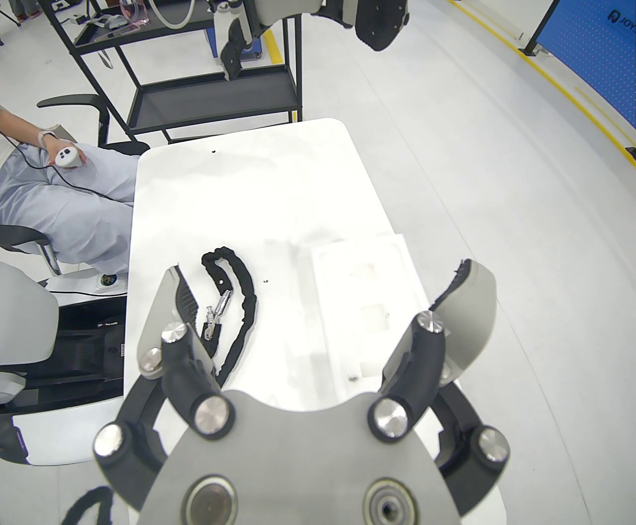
1. For this photo, is point (489, 89) or point (265, 107) closer to the camera?
Closer: point (265, 107)
2. Give me the depth of point (160, 263). Roughly is fine.
Approximately 51 cm.
3. What's the range from the camera to point (225, 358)? Roughly is fine.
44 cm, roughly.
4. Which is nearest the camera out of point (143, 216) and point (92, 141)?
Should be point (143, 216).
5. Can you tell how far point (556, 310) is from the camera? Roughly is fine.
Estimated at 105 cm.
